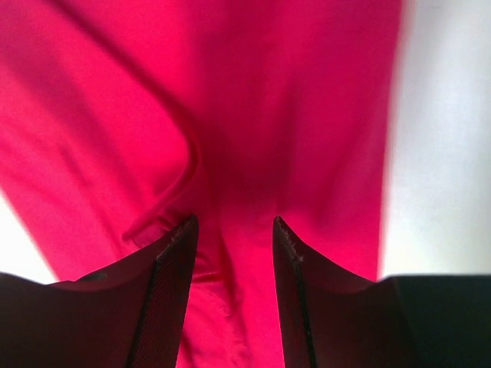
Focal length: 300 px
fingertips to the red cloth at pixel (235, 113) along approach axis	0.035 meters.
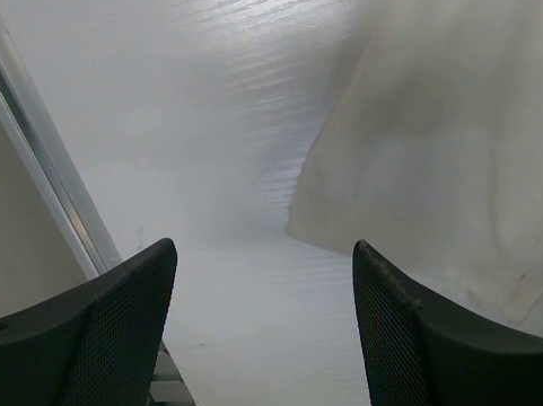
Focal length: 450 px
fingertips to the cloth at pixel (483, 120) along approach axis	0.058 meters.
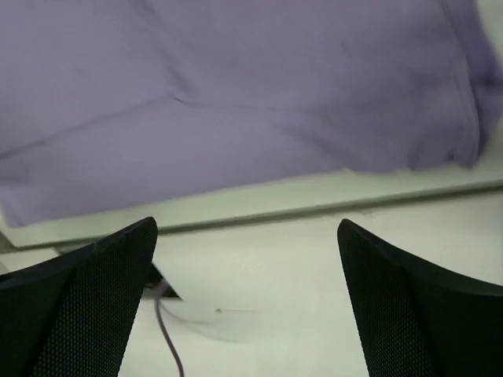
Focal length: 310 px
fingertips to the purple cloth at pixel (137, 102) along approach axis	0.170 meters.
